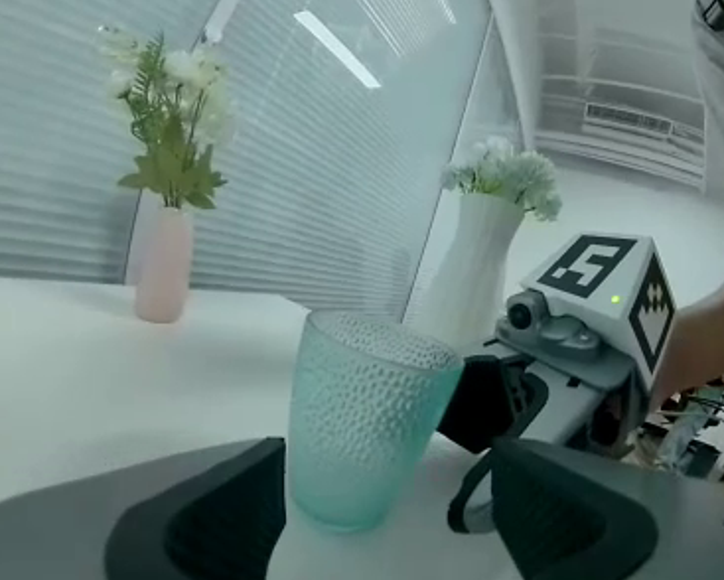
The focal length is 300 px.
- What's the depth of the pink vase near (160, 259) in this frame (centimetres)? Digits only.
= 28.9
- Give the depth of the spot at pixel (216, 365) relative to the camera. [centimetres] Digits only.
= 26.1
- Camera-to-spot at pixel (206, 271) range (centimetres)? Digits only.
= 58.2
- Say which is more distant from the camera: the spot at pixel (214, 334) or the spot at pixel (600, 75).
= spot at pixel (600, 75)
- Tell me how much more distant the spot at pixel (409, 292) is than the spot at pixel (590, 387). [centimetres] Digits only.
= 121.1
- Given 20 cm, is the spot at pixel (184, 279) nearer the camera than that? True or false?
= False
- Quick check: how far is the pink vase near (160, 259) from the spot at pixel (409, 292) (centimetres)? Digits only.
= 112.9
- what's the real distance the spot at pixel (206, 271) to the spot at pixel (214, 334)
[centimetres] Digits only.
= 31.0
